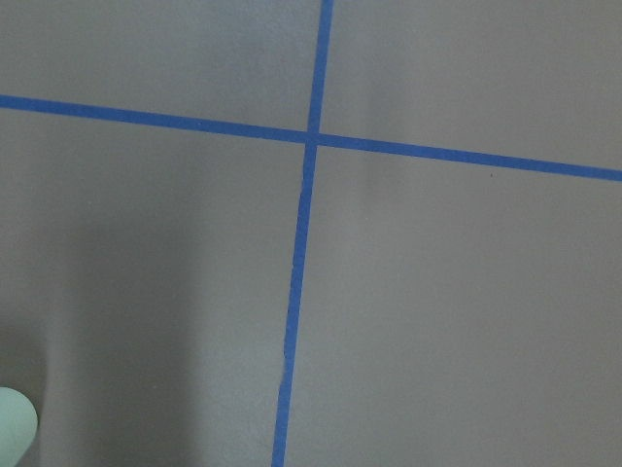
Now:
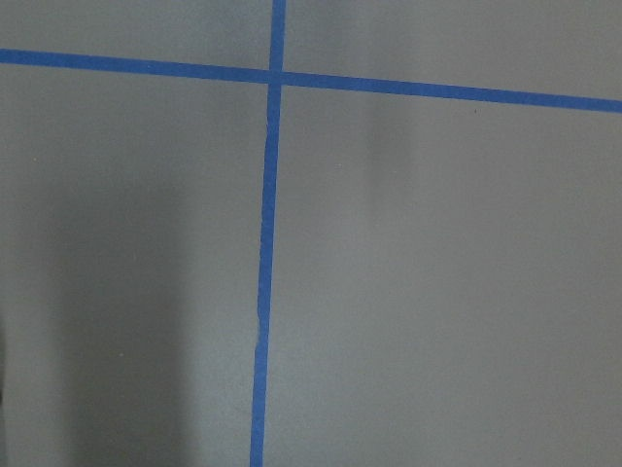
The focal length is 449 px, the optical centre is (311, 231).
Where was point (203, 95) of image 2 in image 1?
[246, 152]
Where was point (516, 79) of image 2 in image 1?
[528, 148]
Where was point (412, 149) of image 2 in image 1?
[432, 207]
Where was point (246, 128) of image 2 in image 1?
[283, 183]
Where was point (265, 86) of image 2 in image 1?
[303, 145]
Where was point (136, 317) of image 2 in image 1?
[172, 352]
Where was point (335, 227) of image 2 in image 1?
[360, 275]
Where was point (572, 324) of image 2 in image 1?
[576, 376]
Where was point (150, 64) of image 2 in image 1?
[200, 122]
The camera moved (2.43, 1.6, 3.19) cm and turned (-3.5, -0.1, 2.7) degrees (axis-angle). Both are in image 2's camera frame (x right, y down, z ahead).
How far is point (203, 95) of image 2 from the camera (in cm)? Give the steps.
Same point in image 1: (246, 152)
Lens distortion: small
Without the rotation = (246, 152) rotated by (3.5, 0.1, -2.7) degrees = (242, 127)
Parallax in x = 242 − 203 = 39 px
Pixels from centre = 242 − 311 = -69 px
Depth = (focal length × move right − pixels from centre × move ahead) ÷ parallax = (449 × 2.43 − (-69) × 3.19) ÷ 39 = (1091.07 − (-220.11)) ÷ 39 = 1311.18 ÷ 39 = 33.6 cm
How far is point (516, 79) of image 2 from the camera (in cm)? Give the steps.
Same point in image 1: (528, 148)
Lens distortion: small
Without the rotation = (528, 148) rotated by (3.5, 0.1, -2.7) degrees = (527, 109)
Parallax in y = 109 − 79 = 30 px
Pixels from centre = 109 − 231 = -122 px
Depth = (focal length × move down − pixels from centre × move ahead) ÷ parallax = (449 × 1.6 − (-122) × 3.19) ÷ 30 = (718.4 − (-389.18)) ÷ 30 = 1107.58 ÷ 30 = 36.9 cm
